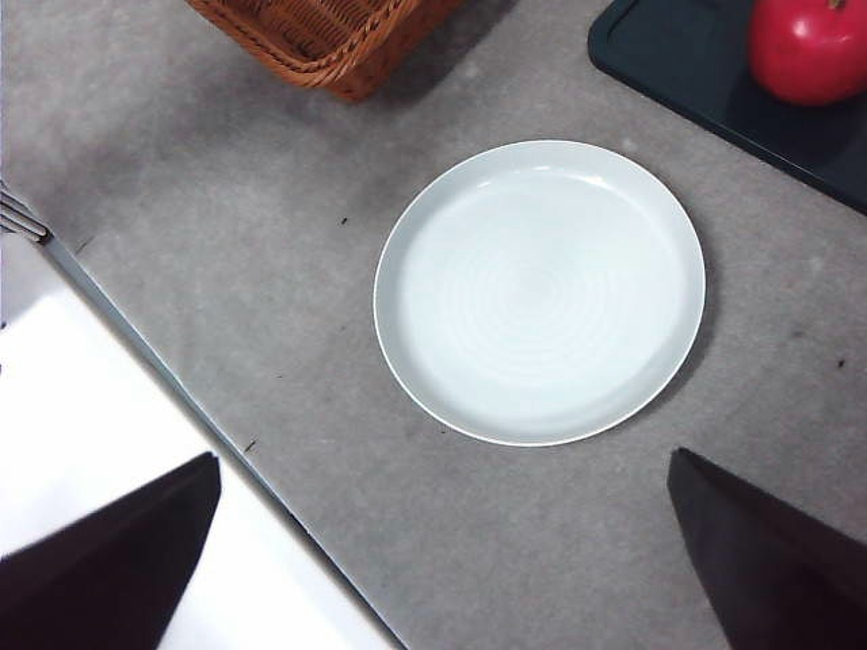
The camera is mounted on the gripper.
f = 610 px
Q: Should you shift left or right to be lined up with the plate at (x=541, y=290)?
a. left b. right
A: b
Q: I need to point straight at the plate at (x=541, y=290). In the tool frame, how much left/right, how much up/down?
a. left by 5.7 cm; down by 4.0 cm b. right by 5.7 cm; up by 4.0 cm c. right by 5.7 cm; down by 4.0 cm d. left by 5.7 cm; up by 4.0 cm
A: c
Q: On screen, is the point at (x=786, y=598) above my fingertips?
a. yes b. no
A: b
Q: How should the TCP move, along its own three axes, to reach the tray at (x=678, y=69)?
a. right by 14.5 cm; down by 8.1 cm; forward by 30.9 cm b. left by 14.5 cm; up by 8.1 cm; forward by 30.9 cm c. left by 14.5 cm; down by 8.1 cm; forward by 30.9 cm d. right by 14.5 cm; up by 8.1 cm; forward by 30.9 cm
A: d
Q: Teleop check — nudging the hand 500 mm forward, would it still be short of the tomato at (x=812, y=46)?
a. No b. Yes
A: a
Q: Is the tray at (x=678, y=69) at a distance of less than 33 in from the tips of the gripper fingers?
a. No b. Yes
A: b
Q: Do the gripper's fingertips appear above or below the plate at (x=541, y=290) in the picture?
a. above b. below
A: b
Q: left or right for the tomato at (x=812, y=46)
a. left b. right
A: b
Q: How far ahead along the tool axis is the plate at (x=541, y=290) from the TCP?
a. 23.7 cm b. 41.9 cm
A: a
